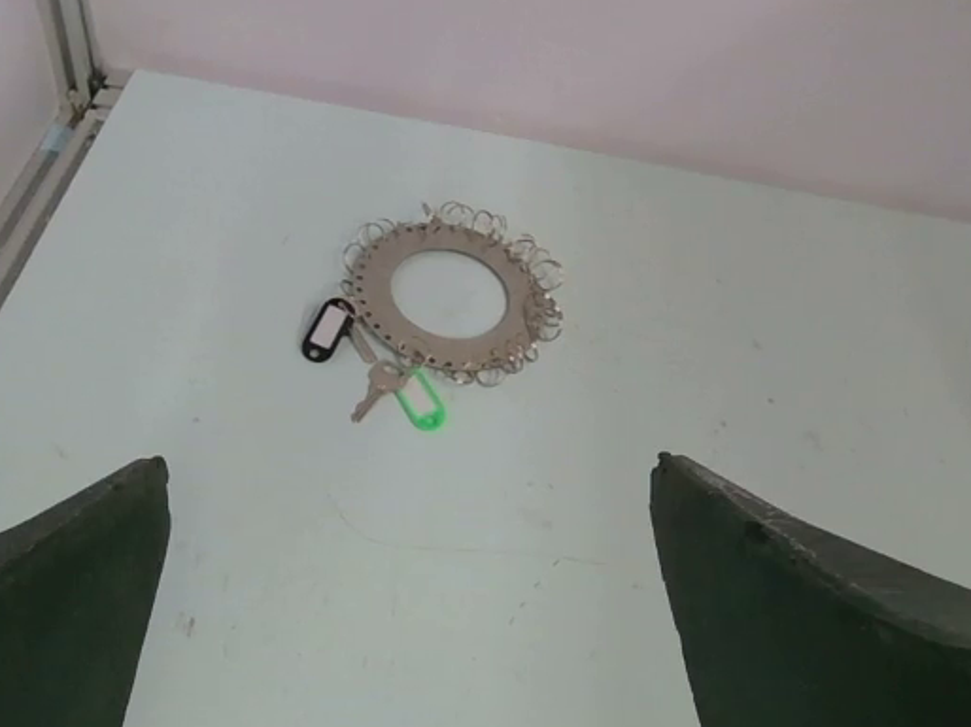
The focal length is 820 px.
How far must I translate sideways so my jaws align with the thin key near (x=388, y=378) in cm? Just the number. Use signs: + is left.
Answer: +1.8
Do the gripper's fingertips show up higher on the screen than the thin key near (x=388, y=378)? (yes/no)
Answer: No
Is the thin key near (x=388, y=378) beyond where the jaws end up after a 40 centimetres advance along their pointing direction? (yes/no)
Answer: No
